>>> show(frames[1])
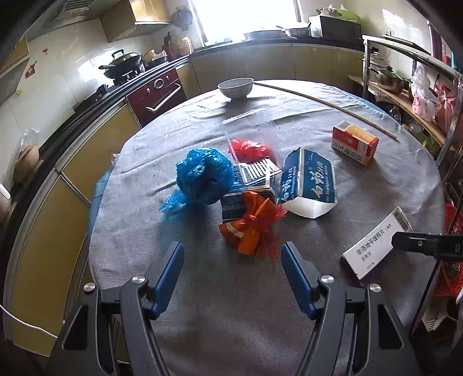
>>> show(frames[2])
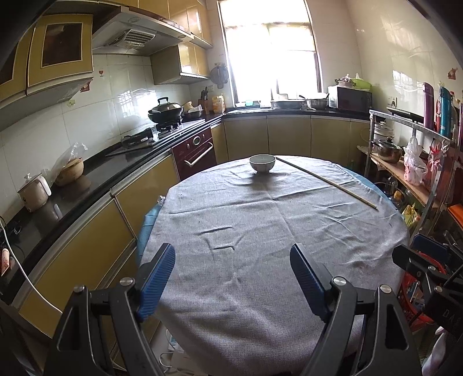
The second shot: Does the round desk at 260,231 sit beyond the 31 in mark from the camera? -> No
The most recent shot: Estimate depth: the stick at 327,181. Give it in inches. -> Roughly 24.3 in
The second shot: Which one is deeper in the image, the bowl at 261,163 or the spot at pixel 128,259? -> The bowl at 261,163
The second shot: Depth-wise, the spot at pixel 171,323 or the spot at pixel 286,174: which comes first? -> The spot at pixel 171,323
